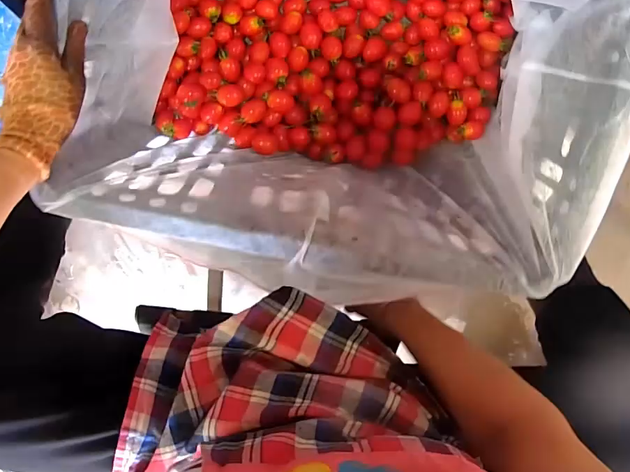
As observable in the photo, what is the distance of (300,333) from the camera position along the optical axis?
13.77 inches

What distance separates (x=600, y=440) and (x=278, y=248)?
0.372 meters

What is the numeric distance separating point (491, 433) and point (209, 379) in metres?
0.225

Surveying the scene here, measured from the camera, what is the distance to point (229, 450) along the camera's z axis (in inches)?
8.81

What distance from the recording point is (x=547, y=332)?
0.433 metres

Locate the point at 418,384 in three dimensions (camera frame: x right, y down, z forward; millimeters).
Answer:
(89, 133, 358)

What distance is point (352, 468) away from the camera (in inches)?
8.11

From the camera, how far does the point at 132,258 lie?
641mm

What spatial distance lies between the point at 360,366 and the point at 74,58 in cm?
34.1

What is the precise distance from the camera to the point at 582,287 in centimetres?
43.2

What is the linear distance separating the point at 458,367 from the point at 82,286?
61.0 cm

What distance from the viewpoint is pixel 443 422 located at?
334 mm

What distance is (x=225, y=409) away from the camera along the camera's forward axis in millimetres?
303

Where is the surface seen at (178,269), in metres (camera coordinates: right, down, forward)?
(-0.218, 0.052, 0.656)

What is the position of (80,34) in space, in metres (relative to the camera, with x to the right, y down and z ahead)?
(-0.186, -0.151, 0.268)

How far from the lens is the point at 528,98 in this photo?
1.129 ft
